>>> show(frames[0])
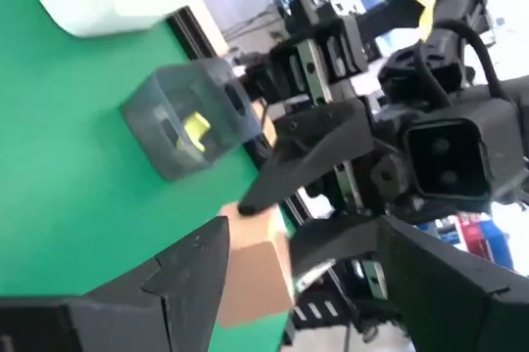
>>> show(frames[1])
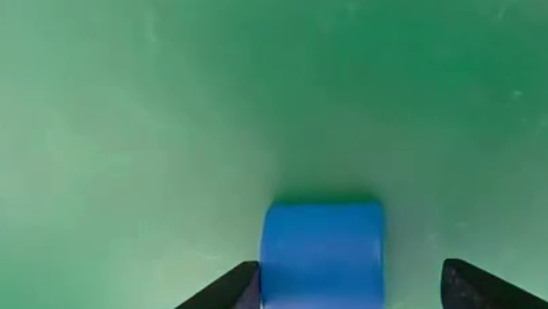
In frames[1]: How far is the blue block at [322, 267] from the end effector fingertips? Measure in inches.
0.3 inches
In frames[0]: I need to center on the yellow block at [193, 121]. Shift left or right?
left
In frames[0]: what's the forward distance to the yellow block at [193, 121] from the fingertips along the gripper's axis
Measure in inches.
15.0 inches
